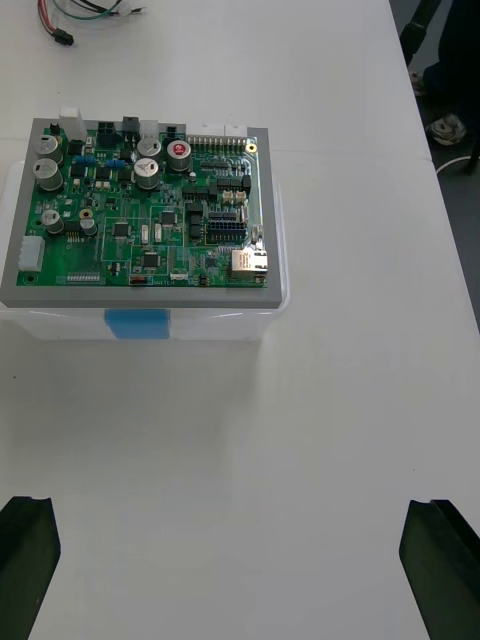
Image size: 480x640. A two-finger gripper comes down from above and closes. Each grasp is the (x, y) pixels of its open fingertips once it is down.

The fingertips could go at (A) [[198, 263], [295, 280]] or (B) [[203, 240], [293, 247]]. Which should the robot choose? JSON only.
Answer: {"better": "A", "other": "slips"}

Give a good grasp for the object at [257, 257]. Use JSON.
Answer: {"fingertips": [[202, 264], [294, 269]]}

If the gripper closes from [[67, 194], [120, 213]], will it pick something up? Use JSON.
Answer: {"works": false, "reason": "misses"}

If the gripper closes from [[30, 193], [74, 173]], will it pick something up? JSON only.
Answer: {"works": true}

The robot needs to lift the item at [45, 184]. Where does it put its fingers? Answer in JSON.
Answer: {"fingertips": [[23, 171], [76, 190]]}

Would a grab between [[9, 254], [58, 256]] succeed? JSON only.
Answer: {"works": true}

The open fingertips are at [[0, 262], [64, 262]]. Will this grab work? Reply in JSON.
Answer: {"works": true}

